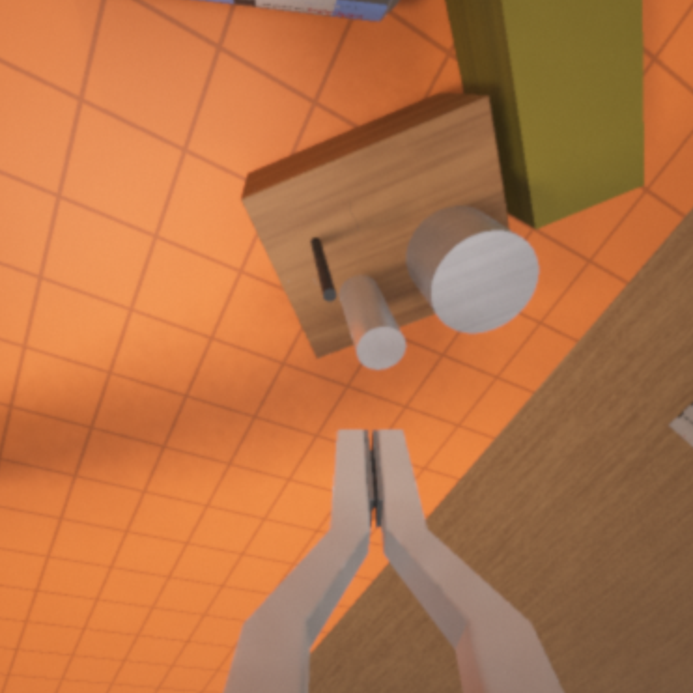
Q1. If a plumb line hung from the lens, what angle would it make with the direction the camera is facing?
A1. 33 deg

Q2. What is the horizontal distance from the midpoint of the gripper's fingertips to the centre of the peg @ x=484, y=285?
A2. 56 millimetres

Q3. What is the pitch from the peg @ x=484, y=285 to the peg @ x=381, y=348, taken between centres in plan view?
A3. 43 millimetres

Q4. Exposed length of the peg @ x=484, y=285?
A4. 34 millimetres

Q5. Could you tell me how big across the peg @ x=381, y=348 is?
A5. 17 millimetres

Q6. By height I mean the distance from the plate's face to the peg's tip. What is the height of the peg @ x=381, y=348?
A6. 46 millimetres

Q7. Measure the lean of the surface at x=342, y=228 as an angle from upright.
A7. 90 deg

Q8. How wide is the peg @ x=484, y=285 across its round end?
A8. 40 millimetres

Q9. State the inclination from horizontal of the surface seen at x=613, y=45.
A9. 0 deg

